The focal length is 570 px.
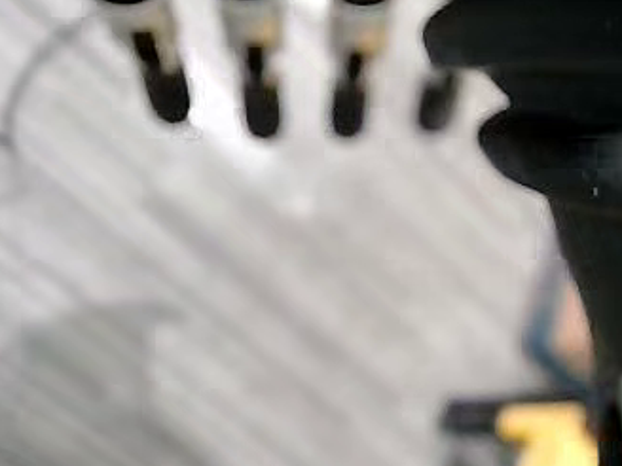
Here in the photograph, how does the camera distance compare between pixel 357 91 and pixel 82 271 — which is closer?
pixel 357 91

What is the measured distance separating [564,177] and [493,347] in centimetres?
85.6

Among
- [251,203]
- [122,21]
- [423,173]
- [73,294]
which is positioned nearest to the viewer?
[122,21]

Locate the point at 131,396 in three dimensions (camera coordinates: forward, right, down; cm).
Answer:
(57.7, -18.4, 16.9)

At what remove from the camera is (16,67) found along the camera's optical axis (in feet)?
1.892

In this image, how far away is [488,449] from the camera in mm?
813

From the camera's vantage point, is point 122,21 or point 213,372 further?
point 213,372

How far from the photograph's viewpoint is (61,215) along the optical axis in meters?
0.575

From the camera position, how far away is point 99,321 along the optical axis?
1.888 ft

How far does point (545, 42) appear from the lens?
65mm

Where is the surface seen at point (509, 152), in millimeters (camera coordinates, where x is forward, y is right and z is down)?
(83, 28, -11)

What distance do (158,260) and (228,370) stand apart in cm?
14.6

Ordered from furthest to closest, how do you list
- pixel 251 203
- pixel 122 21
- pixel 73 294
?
pixel 251 203 > pixel 73 294 > pixel 122 21

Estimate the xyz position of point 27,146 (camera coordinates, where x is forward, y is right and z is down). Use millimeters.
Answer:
(569, -286, -87)

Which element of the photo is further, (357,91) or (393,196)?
(393,196)

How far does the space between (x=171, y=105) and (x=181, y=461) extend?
50.8 cm

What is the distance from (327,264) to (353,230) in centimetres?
7.0

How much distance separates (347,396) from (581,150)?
0.672 meters

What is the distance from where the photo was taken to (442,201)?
0.895 meters

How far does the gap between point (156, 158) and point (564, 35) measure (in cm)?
61.7

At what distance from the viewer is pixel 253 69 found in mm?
164

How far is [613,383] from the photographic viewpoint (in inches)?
3.70

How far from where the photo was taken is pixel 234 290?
664mm
